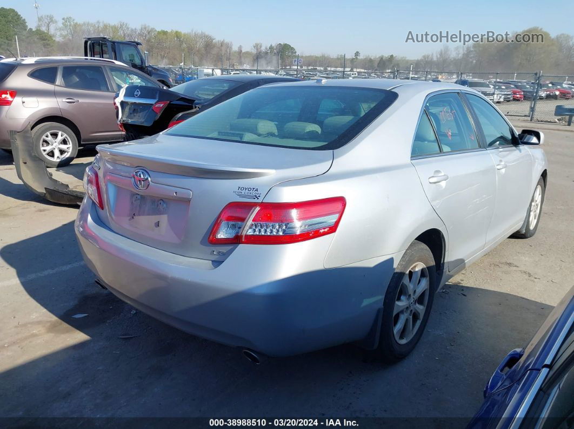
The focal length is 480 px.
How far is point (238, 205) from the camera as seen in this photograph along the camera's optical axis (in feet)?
7.23

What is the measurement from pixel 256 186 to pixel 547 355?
132 centimetres

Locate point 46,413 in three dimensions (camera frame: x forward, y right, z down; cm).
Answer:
(245, -123, 102)

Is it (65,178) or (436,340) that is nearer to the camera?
(436,340)

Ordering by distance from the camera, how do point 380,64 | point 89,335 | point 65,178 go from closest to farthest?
1. point 89,335
2. point 65,178
3. point 380,64

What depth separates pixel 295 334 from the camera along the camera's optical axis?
2229 mm

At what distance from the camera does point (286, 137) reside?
2877 mm

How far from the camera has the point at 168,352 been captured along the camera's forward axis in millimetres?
3035

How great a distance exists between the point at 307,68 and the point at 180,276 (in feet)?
101

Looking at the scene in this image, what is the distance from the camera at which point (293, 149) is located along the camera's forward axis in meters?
2.63

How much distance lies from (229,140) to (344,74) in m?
23.0

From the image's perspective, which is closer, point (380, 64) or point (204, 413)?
point (204, 413)

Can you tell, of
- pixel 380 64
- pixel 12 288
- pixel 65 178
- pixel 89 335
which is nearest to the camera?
pixel 89 335

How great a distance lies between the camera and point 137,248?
2.53 m

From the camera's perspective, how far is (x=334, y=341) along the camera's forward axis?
2.41 meters

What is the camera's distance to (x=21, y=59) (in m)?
8.15

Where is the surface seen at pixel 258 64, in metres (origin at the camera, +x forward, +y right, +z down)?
(42.97, -2.54, -13.45)

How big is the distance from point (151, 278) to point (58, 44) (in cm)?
6370

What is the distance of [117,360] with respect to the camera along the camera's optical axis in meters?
2.92

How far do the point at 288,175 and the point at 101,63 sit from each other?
770 centimetres

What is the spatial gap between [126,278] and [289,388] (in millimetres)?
1093

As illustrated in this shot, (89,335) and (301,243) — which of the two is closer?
(301,243)

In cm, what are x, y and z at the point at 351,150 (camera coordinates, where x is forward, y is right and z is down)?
(257, 35, -34)
